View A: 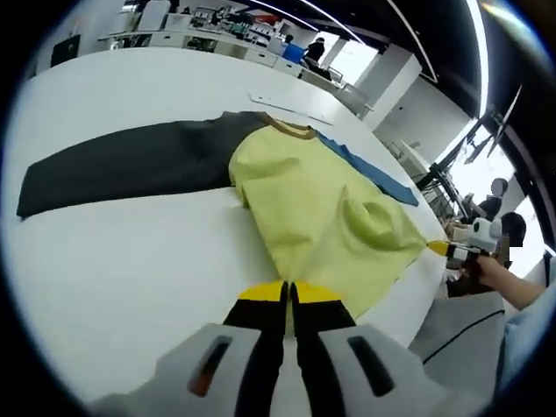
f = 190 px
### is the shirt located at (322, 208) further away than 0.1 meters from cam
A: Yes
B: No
A

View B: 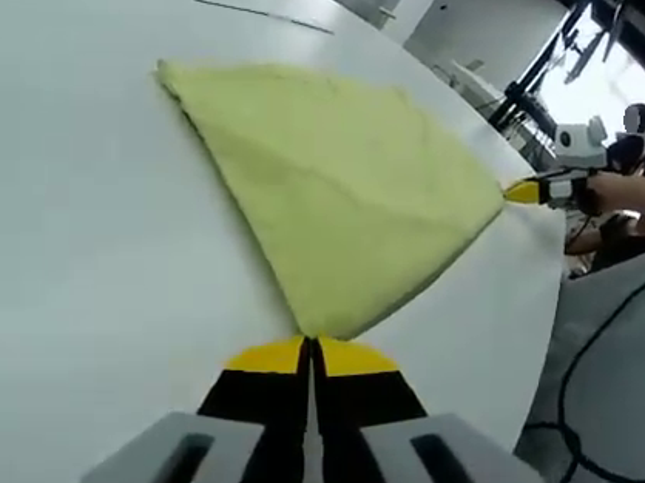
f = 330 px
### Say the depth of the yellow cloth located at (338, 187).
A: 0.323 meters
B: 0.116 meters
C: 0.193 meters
C

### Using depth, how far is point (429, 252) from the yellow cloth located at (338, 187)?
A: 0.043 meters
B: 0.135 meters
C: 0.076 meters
C

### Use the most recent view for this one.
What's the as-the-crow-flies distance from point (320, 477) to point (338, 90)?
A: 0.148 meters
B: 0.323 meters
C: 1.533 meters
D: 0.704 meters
B

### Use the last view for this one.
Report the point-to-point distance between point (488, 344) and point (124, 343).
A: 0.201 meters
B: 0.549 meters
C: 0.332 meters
A

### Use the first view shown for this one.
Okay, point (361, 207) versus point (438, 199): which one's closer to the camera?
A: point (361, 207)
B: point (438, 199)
A

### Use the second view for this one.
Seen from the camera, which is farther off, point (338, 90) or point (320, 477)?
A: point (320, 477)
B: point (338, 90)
B

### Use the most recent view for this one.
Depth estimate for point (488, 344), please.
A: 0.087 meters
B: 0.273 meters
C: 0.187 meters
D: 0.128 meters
C

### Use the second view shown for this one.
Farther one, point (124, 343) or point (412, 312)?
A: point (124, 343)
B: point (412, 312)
B

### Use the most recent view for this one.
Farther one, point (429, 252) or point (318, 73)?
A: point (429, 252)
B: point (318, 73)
B

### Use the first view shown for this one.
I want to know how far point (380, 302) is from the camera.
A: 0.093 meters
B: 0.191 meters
B

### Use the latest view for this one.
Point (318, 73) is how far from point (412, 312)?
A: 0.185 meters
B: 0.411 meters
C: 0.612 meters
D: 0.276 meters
D

